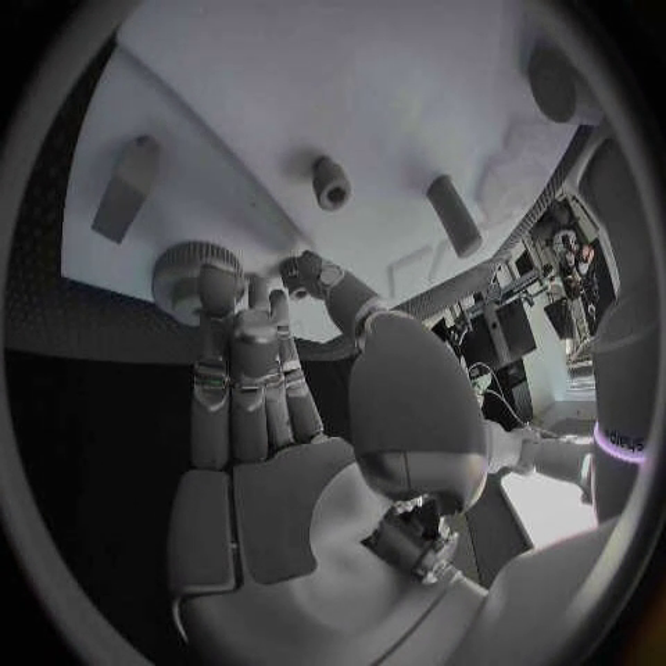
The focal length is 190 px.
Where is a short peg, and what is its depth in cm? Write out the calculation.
Pixel: (332, 182)
Edges: (331, 158), (331, 211)
Span in pixels = 211 − 158 = 53 px
True span ≈ 1.6 cm
Distance = focal length × true span ÷ span in pixels = 190 × 1.6 ÷ 53 = 5.7 cm
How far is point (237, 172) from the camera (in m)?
0.06
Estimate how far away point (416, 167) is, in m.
0.07
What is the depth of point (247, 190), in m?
0.07
